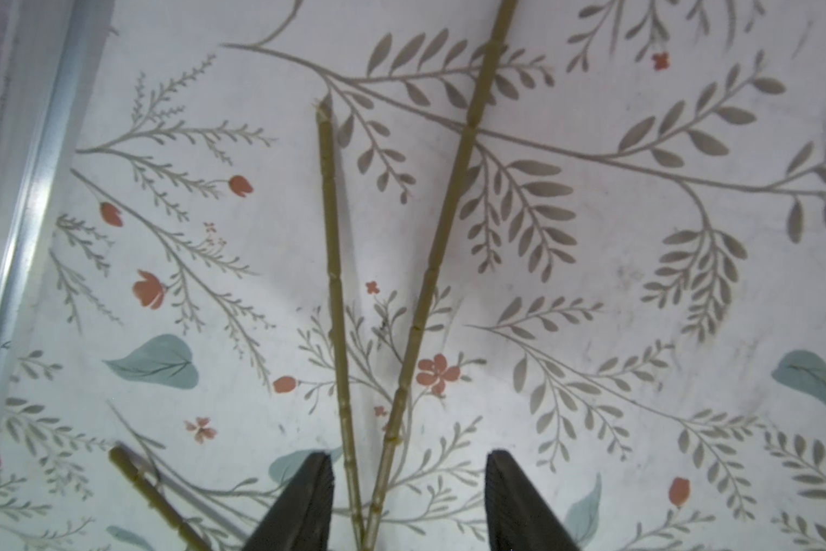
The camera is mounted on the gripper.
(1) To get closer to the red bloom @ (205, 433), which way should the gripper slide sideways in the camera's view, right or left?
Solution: Left
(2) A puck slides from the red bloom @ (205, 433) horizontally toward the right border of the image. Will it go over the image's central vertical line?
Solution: Yes
